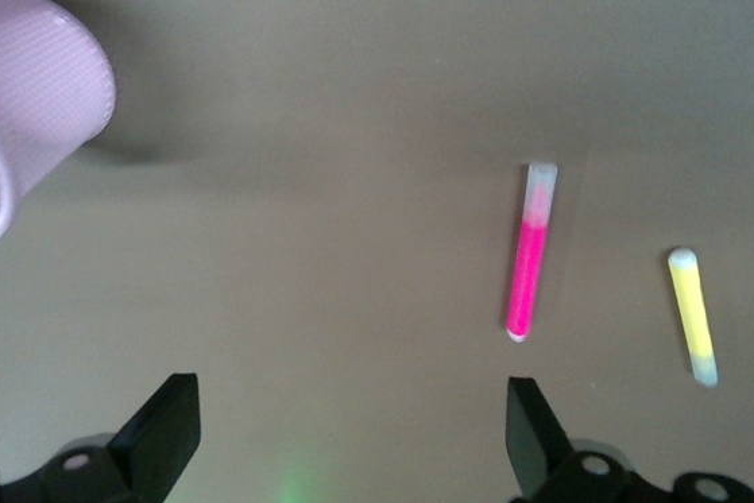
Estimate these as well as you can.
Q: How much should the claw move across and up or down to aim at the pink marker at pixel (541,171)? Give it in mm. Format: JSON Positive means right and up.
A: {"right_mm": 97, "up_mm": 72}
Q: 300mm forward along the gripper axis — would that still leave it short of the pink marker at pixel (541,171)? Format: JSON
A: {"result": false}
